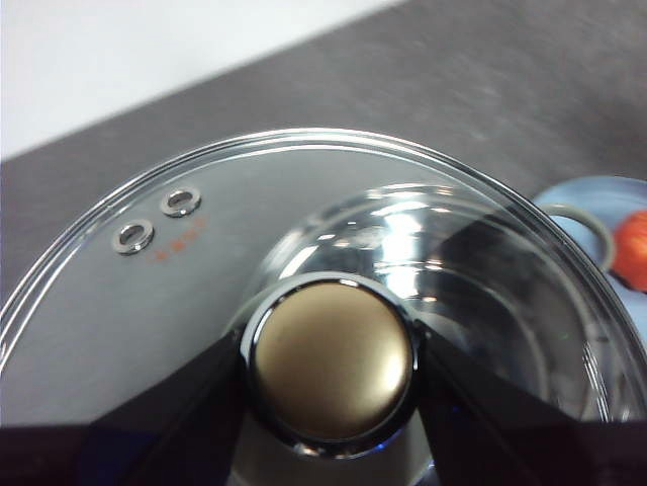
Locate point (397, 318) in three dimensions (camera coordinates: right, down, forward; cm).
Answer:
(1.6, 1.8, 10.8)

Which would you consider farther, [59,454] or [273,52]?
[273,52]

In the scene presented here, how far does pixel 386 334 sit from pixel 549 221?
0.095 meters

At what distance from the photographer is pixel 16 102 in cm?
61.1

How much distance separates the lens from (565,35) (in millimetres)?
672

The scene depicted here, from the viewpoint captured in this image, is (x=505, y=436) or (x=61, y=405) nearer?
(x=505, y=436)

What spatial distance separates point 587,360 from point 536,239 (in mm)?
44

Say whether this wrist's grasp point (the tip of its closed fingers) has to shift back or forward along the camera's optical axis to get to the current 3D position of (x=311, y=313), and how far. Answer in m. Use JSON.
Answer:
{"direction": "back", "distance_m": 0.025}

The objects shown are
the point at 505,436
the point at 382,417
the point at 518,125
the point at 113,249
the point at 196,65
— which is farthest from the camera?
the point at 196,65

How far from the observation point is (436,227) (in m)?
0.168

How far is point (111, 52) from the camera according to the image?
2.042ft

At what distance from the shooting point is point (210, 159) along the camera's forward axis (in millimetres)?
181

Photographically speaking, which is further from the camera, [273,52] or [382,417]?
[273,52]

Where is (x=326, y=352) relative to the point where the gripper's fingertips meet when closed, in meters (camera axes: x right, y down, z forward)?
(-0.001, -0.002, -0.029)

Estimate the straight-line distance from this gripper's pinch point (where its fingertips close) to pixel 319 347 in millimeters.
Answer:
29

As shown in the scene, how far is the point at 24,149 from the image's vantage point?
0.658 meters

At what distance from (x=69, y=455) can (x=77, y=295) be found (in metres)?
0.118

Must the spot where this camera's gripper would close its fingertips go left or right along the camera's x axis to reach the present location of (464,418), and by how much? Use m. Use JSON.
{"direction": "right", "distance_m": 0.026}

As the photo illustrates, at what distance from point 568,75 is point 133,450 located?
0.704m

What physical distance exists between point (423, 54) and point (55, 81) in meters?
0.518

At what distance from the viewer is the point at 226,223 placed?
0.169 meters

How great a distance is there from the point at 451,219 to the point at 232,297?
8.4cm

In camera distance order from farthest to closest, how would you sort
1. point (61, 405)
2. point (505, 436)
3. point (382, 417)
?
point (61, 405), point (382, 417), point (505, 436)

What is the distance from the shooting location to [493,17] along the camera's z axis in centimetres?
72.5

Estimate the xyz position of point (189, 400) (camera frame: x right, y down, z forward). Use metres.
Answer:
(-0.027, 0.030, 0.087)

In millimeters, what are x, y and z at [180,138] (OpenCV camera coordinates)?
(-214, -150, 655)

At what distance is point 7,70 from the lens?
1.910 ft
